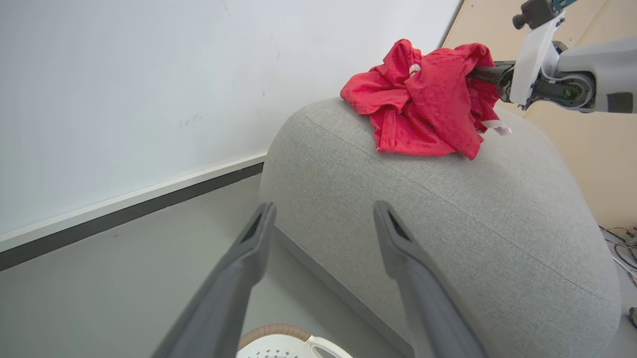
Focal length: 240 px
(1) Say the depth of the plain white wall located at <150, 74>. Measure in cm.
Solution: about 39.2 centimeters
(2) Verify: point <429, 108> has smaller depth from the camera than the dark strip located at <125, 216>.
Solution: yes
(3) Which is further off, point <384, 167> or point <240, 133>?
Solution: point <240, 133>
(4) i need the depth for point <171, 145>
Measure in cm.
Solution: about 49.6 centimeters
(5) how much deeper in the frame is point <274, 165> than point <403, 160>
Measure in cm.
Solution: about 9.1 centimeters
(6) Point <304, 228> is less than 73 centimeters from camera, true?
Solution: yes
